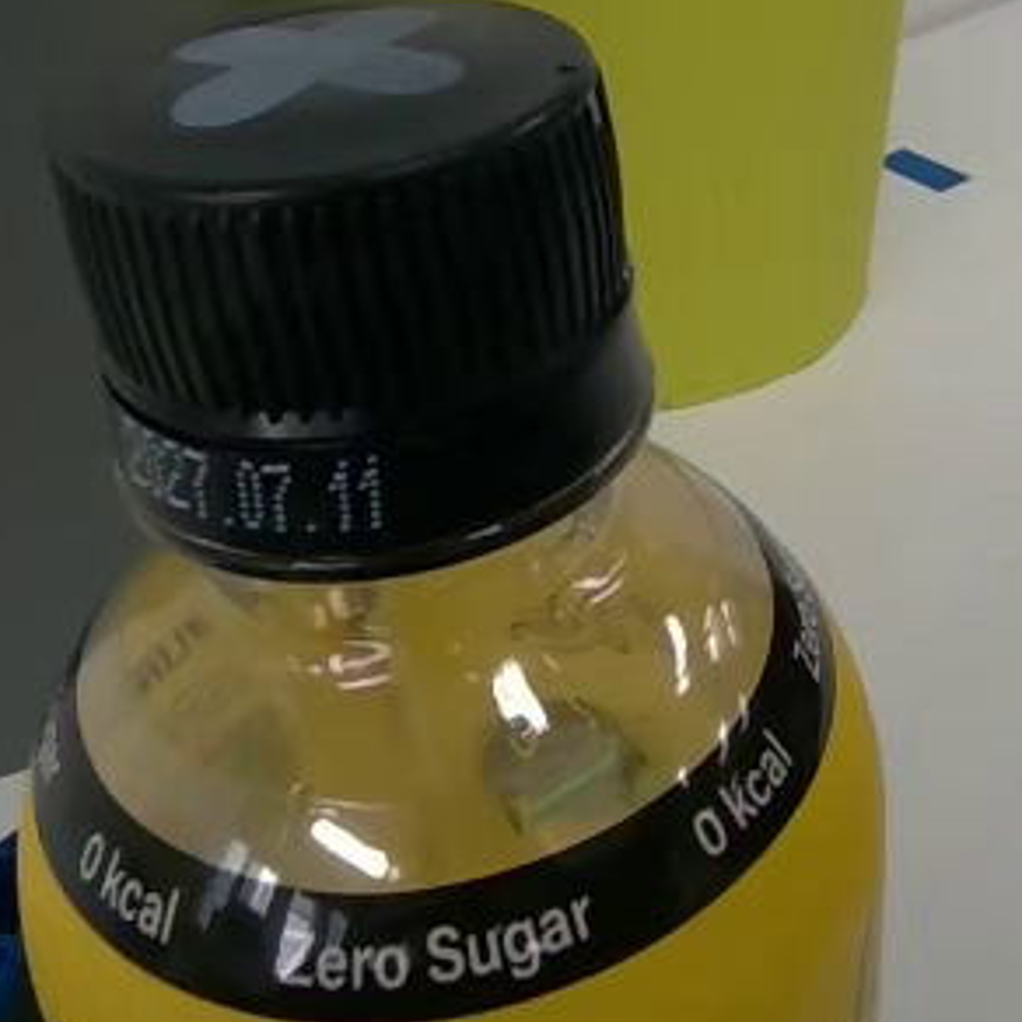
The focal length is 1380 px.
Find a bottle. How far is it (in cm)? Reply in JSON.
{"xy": [470, 908], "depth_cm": 7.7}
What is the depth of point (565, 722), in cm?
8.0
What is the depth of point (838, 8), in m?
0.368
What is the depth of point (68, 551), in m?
0.284
